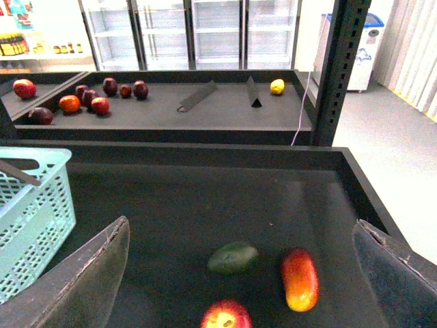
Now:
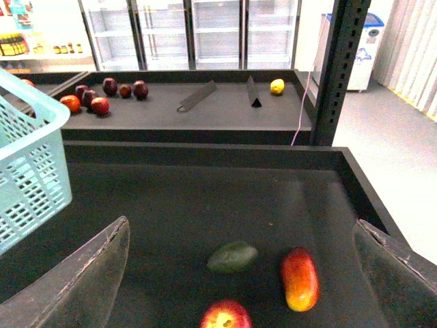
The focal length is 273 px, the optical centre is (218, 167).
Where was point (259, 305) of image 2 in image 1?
[260, 305]
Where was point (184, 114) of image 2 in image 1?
[184, 114]
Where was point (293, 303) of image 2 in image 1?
[293, 303]
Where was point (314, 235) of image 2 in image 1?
[314, 235]
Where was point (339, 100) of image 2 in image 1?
[339, 100]
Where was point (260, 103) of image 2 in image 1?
[260, 103]
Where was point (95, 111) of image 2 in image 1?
[95, 111]
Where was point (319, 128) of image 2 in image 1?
[320, 128]
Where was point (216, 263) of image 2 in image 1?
[216, 263]
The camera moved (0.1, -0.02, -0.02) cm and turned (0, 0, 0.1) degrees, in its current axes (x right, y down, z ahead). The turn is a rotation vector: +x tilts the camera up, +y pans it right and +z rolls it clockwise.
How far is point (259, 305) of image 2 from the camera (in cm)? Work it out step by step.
Same point in image 1: (260, 305)
Lens distortion: small
Corrected for the turn = (260, 305) rotated by (0, 0, -0.1) degrees = (260, 305)
Disparity in x = 260 − 259 = 1 px, too small to triangulate
Depth by eye ≈ 46.6 cm
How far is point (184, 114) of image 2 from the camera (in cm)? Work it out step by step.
Same point in image 1: (184, 114)
Lens distortion: small
Corrected for the turn = (184, 114) rotated by (0, 0, -0.1) degrees = (184, 114)
Disparity in x = 184 − 184 = 0 px, too small to triangulate
Depth by eye ≈ 117.6 cm
